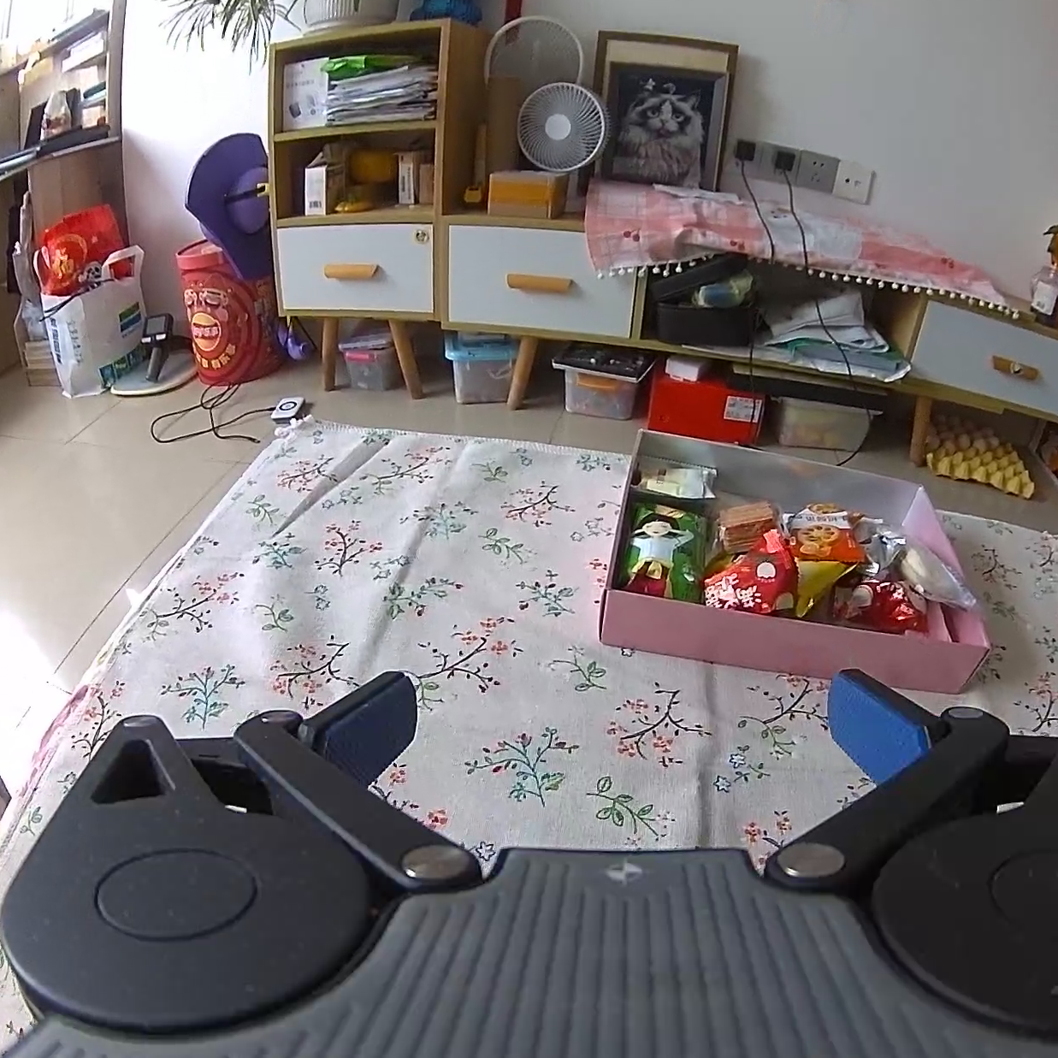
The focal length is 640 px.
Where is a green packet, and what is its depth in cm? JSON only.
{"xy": [662, 561], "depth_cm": 37.3}
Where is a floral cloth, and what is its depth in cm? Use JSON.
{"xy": [634, 226], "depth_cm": 103.1}
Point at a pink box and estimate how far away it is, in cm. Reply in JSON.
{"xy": [942, 658], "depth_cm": 35.3}
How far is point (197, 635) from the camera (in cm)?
33.6
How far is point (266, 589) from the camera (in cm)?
37.4
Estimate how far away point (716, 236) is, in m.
1.025
